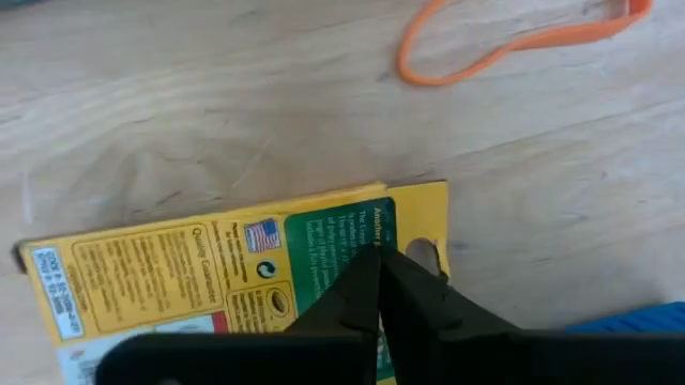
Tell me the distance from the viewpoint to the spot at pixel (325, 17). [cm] roughly 9.6 cm
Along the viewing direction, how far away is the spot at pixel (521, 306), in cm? roughly 12.6 cm
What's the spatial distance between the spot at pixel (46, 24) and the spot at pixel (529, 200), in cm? roughly 14.9 cm
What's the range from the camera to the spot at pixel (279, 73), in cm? roughly 9.8 cm
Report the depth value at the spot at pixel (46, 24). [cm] roughly 8.9 cm
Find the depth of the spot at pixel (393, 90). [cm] roughly 10.3 cm
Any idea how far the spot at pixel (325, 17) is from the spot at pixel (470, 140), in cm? roughly 5.7 cm
